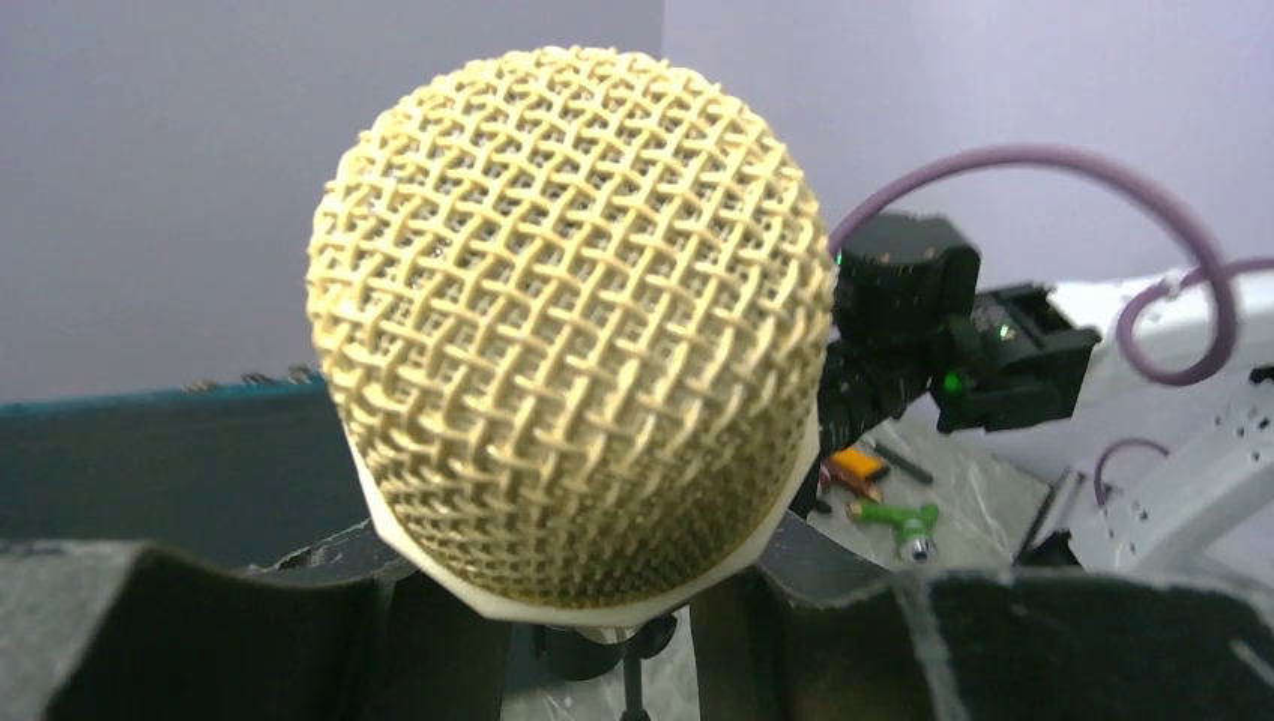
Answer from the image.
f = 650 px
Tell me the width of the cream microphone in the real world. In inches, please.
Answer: 2.0 inches
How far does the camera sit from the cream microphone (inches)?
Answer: 2.3 inches
